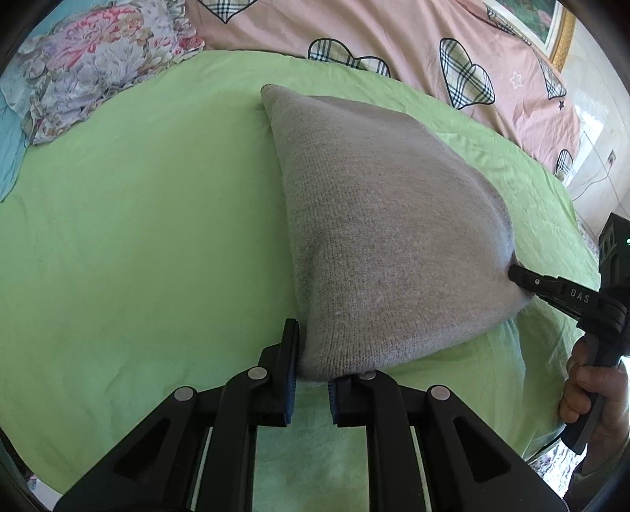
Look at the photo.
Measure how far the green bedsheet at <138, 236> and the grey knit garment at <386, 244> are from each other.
5.9 inches.
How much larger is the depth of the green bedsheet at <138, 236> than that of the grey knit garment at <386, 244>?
1.0 inches.
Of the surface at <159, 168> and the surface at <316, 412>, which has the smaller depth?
The surface at <316, 412>.
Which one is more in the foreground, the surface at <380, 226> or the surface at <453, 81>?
The surface at <380, 226>.
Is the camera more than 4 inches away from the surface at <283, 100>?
Yes.
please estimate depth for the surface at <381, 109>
9.3 inches.
